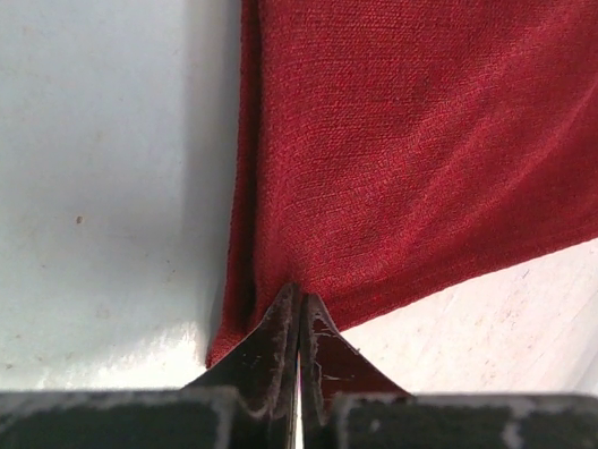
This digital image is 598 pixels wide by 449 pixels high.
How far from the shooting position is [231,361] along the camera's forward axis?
89 mm

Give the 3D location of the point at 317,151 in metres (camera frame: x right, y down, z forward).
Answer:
(0.005, -0.019, 0.132)

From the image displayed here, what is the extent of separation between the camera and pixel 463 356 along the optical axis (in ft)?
0.87

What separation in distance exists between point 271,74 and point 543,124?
13.1 centimetres

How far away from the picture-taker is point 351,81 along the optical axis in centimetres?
12.9

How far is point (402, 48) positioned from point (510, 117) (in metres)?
0.07

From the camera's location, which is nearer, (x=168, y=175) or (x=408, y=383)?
(x=168, y=175)

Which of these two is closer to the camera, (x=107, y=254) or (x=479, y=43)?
(x=107, y=254)

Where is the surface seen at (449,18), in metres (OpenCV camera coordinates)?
(0.043, -0.059, 0.140)

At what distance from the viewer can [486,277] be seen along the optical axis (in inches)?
9.34

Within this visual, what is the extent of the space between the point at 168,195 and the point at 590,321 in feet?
1.35

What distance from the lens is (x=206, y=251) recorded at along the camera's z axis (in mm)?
127

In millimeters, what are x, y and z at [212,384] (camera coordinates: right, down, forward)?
(-14, 26, 79)

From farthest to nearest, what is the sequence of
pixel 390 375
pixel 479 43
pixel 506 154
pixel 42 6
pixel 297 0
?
pixel 390 375, pixel 506 154, pixel 479 43, pixel 297 0, pixel 42 6

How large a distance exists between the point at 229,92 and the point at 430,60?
65mm

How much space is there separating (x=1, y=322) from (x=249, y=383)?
0.197 ft

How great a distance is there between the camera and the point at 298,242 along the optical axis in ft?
0.46

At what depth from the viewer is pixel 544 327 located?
332 millimetres

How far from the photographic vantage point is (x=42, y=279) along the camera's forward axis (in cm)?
10.3

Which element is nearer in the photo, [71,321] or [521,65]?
[71,321]

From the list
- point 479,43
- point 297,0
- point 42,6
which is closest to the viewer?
point 42,6

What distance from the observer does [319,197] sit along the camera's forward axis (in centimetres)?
13.9

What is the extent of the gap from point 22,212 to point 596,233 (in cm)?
26.7
